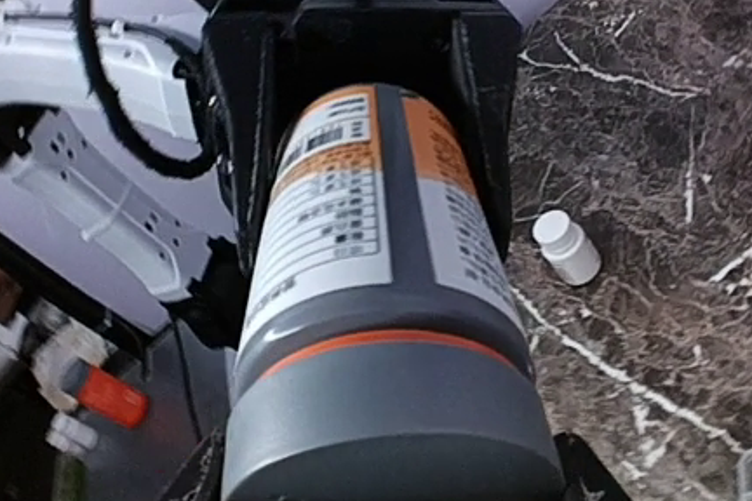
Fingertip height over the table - 287 millimetres
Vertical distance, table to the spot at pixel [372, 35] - 300 millimetres
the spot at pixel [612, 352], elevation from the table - 0 millimetres
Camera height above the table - 368 millimetres
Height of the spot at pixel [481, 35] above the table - 284 millimetres
